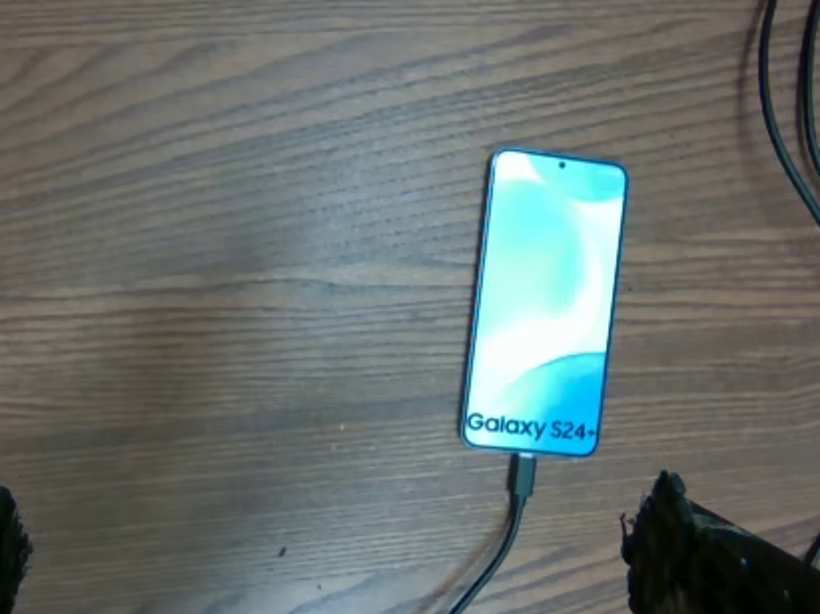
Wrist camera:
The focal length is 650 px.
gripper to the phone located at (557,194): go left or go right? Tell me briefly. -> From what I can see, right.
Please estimate how far the phone lies ahead of the gripper tips along its pointing axis. In inches, please. Roughly is fine. Tell me briefly. -> The phone: 10 in.
